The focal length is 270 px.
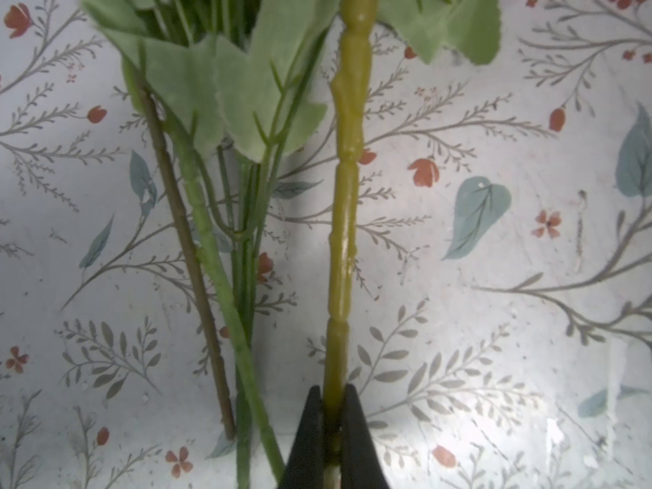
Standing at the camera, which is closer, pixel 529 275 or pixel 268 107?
pixel 268 107

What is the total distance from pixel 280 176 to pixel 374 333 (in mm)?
73

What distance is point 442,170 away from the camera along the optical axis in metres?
0.109

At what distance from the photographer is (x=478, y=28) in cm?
10.5

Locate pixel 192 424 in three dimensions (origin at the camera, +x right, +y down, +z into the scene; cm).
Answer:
(-5.9, 7.4, 12.1)

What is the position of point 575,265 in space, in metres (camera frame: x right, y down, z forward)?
(0.094, 0.008, 0.102)

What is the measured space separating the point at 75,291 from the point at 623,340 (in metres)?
0.229

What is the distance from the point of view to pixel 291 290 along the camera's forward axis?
0.116 m

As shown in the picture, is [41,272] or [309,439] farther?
[41,272]

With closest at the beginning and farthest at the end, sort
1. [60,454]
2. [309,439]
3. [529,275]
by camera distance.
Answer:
[309,439]
[529,275]
[60,454]

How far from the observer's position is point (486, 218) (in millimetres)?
106

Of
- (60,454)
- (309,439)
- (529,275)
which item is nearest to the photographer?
(309,439)

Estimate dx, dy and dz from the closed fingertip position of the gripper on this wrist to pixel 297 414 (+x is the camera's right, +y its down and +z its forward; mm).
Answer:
(-13, 15, 21)

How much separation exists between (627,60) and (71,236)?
243 mm

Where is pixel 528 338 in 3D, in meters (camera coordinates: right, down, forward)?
(0.077, 0.034, 0.103)

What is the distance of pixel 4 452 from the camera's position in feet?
0.438

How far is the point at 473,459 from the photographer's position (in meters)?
0.105

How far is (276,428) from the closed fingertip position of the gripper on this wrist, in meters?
0.038

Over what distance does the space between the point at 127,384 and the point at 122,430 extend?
2.0 cm

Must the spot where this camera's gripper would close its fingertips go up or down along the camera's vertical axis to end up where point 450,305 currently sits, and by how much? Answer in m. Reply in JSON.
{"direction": "up", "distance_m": 0.029}

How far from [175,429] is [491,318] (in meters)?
0.141

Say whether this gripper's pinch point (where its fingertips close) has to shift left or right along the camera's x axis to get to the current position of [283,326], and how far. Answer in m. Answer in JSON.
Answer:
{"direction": "left", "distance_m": 0.018}

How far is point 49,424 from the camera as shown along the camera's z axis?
0.131m

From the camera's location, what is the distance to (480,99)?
10.8 centimetres

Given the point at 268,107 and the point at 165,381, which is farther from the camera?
the point at 165,381

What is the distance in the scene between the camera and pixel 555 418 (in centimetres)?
10.1

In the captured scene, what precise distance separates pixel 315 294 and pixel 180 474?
0.314ft
